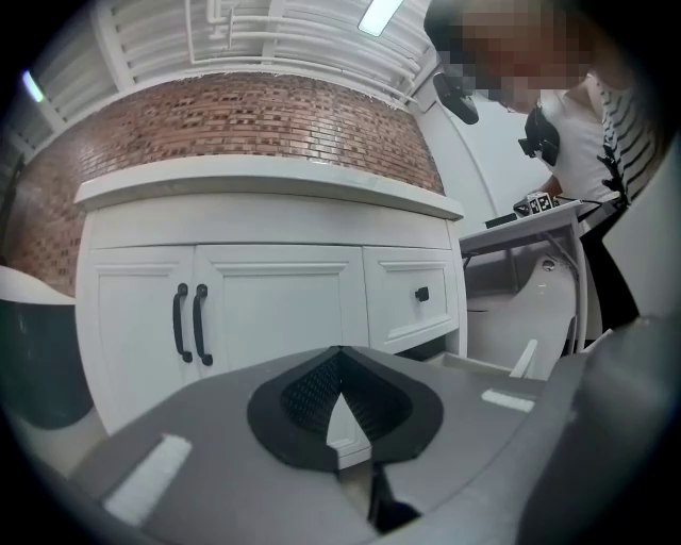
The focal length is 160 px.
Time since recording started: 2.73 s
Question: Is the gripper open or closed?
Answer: Mostly closed, tips together

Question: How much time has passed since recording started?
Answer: 2.73 s

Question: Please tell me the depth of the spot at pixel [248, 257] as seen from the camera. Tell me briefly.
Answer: 0.230 m, roughly.

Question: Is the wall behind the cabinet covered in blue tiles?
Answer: No, the wall behind the cabinet is red-brown brick.

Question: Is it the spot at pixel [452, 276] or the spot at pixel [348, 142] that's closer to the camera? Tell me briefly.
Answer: The spot at pixel [452, 276], I think.

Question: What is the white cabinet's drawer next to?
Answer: The drawer is next to the cabinet's right-hand door.

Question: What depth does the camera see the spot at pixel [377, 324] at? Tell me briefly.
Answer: Depth: 0.290 m.

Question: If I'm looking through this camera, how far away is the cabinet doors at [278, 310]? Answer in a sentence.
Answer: The camera is 0.237 m from the cabinet doors at [278, 310].

